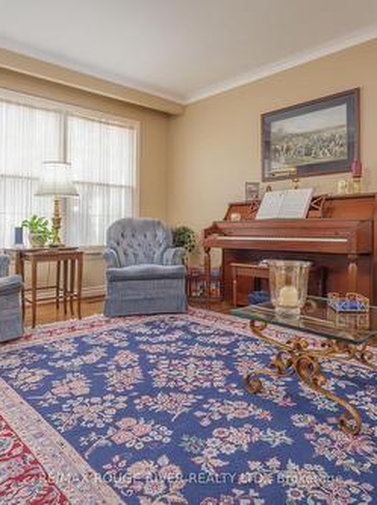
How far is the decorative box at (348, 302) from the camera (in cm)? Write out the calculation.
Endpoints: (327, 302), (369, 303)
True size ≈ 22.3 cm
Size in the image = √((369 - 327)² + (303 - 302)²) = 42 px
Focal length ≈ 380 px
Distance = focal length × true size / size in the image = 380 × 22.3 / 42 = 201.8 cm
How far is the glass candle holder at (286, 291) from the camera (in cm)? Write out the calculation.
Endpoints: (289, 260), (289, 316)
True size ≈ 29.9 cm
Size in the image = 316 - 260 = 56 px
Distance = focal length × true size / size in the image = 380 × 29.9 / 56 = 202.9 cm
